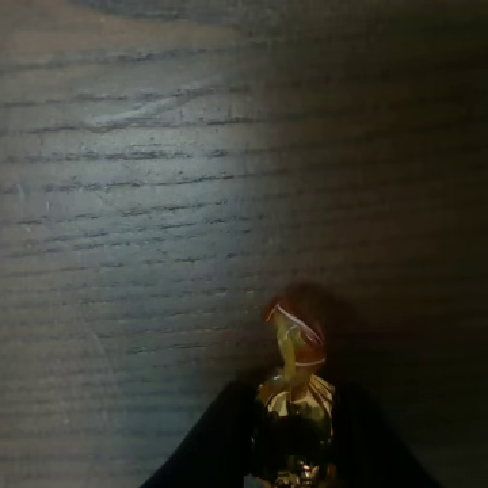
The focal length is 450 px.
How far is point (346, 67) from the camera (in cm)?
8.2
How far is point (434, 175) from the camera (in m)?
0.09
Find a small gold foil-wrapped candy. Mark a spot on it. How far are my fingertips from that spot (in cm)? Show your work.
Where the fingertips would meet: at (304, 384), depth ≈ 9.9 cm
Small gold foil-wrapped candy: at (294, 462), depth ≈ 7.8 cm
Forward = object depth - fingertip depth = 7.8 - 9.9 = -2.1 cm
Right of the fingertips ≈ -0.2 cm
Down from the fingertips ≈ 0.7 cm
Straight-line distance = sqrt(forward^2 + right^2 + down^2) = sqrt((-2.1)^2 + (-0.2)^2 + 0.7^2) = 2.2 cm
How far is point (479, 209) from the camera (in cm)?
8.7
